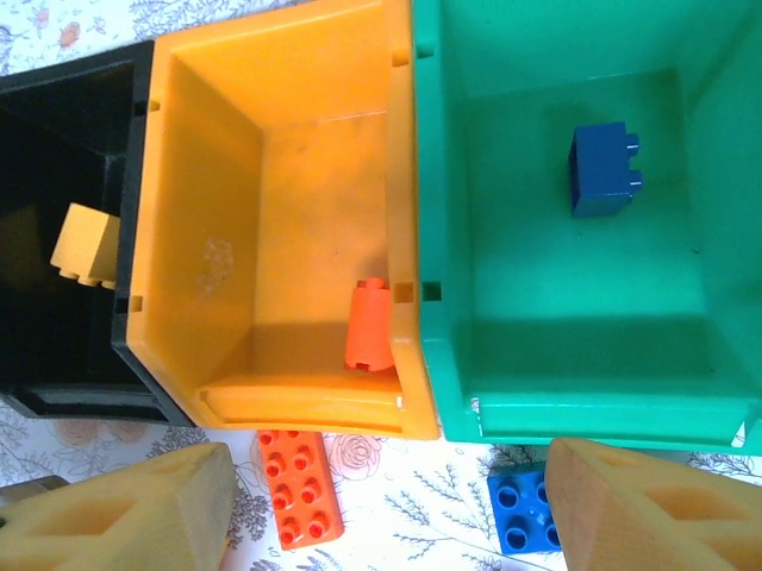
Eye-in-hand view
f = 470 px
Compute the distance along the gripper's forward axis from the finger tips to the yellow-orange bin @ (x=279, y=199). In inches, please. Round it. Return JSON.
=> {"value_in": 8}
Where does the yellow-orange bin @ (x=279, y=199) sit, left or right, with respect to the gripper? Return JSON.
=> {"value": "left"}
